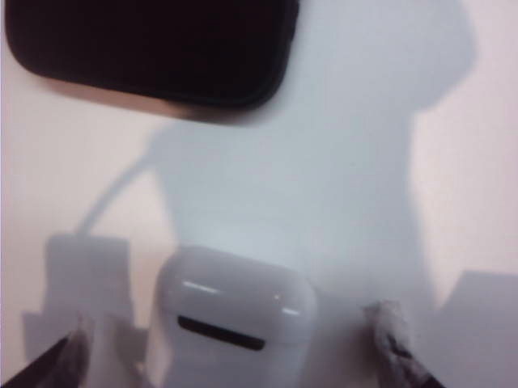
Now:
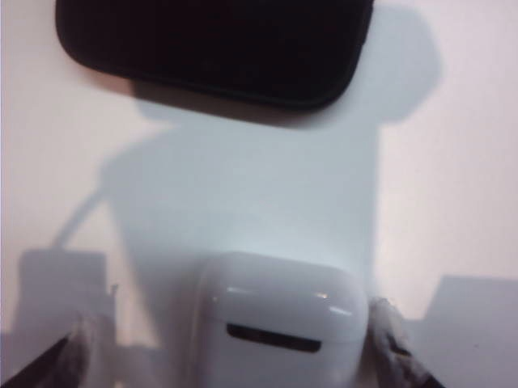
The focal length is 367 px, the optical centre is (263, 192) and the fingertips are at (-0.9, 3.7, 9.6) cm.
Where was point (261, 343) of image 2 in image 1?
[210, 338]
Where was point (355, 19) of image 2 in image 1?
[283, 18]
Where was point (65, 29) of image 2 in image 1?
[14, 40]
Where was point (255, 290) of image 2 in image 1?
[209, 286]
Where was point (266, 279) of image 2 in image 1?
[220, 275]
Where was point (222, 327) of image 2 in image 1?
[174, 320]
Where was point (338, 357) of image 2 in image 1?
[281, 357]
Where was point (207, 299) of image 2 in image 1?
[163, 292]
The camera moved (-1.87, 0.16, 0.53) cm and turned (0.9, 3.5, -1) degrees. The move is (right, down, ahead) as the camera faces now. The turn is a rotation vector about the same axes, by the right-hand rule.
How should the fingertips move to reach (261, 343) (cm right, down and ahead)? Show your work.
Match in image 1: (210, 338)
Lens distortion: small
Corrected for the turn = (210, 338) rotated by (-0.9, -3.5, 1) degrees = (184, 345)
Disparity in x = 184 - 261 = -77 px
Pixels from centre = 184 - 263 = -79 px
Depth = (focal length * move right - pixels from centre * move ahead) / disparity = (367 * (-1.87) - (-79) * 0.53) / (-77) = (-686.29 - (-41.87)) / (-77) = -644.42 / (-77) = 8.4 cm
Right of the camera = (x - centre x) * depth / focal length = (261 - 263) * 8.4 / 367 = 0.0 cm
Down from the camera = (y - centre y) * depth / focal length = (343 - 192) * 8.4 / 367 = 3.5 cm
From the fingertips = (right, down, depth) - fingertips = (0.0, 3.5, 8.4) - (-0.9, 3.7, 9.6) = (0.9, -0.2, -1.2) cm
Would closing now pinch that exact spot? yes
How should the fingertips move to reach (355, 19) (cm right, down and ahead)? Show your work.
Match in image 1: (283, 18)
Lens distortion: small
Corrected for the turn = (283, 18) rotated by (-0.9, -3.5, 1) degrees = (263, 25)
Disparity in x = 263 - 355 = -92 px
Pixels from centre = 263 - 263 = 0 px
Depth = (focal length * move right - pixels from centre * move ahead) / disparity = (367 * (-1.87) - 0 * 0.53) / (-92) = (-686.29 - 0) / (-92) = -686.29 / (-92) = 7.5 cm
Right of the camera = (x - centre x) * depth / focal length = (355 - 263) * 7.5 / 367 = 1.9 cm
Down from the camera = (y - centre y) * depth / focal length = (19 - 192) * 7.5 / 367 = -3.5 cm
From the fingertips = (right, down, depth) - fingertips = (1.9, -3.5, 7.5) - (-0.9, 3.7, 9.6) = (2.8, -7.2, -2.1) cm
Would closing now pinch that exact spot? no
